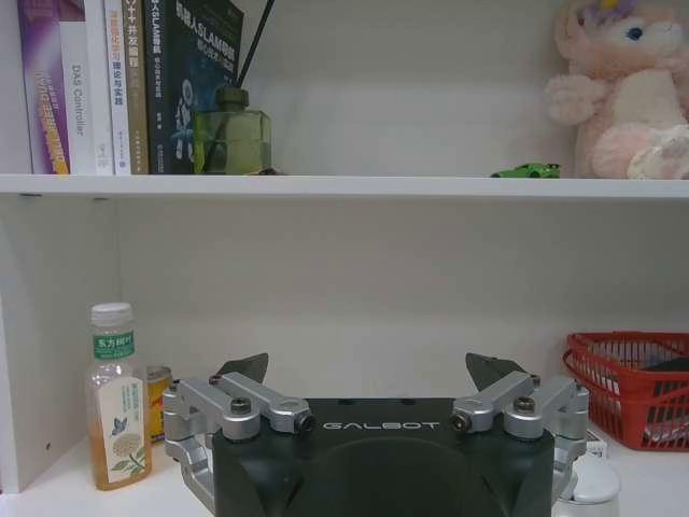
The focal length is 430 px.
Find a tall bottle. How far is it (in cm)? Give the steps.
Location: (116, 396)
Edges: (111, 302), (122, 486)
Apparent size = sqrt((122 - 111)**2 + (486 - 302)**2) = 184 px
Actual size ~ 20.9 cm
Depth = focal length * actual size / apparent size = 430 * 20.9 / 184 = 48.8 cm
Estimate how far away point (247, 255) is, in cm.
67.7
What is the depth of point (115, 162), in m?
0.476
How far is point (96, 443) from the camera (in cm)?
46.3
